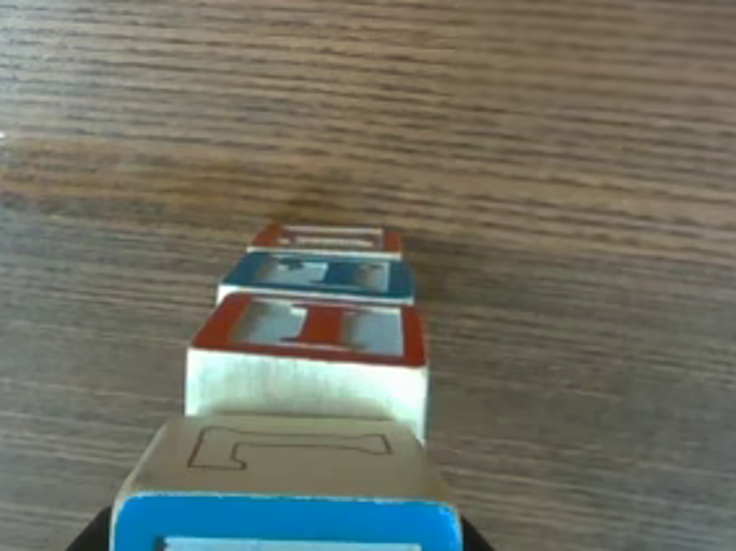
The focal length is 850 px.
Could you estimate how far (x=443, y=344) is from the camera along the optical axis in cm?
19.5

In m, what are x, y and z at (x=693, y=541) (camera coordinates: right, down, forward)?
(0.074, 0.061, 0.204)

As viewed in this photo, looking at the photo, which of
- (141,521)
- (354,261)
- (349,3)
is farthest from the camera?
(349,3)

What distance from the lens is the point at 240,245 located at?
0.191m

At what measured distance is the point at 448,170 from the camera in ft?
0.611

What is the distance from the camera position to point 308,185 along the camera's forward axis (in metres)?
0.187

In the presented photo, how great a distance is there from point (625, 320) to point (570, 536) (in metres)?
0.053

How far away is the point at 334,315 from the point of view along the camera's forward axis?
0.121 m

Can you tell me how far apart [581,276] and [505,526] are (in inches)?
2.43

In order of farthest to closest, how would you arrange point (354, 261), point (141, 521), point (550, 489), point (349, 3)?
point (550, 489)
point (349, 3)
point (354, 261)
point (141, 521)

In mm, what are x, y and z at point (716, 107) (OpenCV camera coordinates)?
(72, -35, 183)

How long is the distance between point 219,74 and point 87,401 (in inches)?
3.33

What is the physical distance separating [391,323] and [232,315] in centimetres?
2.2

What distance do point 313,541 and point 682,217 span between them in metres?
0.139

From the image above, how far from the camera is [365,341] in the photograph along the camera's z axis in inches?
4.37

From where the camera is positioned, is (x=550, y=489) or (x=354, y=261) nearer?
(x=354, y=261)

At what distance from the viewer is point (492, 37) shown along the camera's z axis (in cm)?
18.0

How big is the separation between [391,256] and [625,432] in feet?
0.252

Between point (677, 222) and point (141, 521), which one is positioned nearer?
point (141, 521)

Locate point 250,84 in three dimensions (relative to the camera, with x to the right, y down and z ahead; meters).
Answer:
(-0.026, -0.042, 0.183)

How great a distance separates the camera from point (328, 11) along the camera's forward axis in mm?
179

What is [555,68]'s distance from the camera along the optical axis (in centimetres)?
18.1

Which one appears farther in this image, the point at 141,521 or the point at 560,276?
the point at 560,276
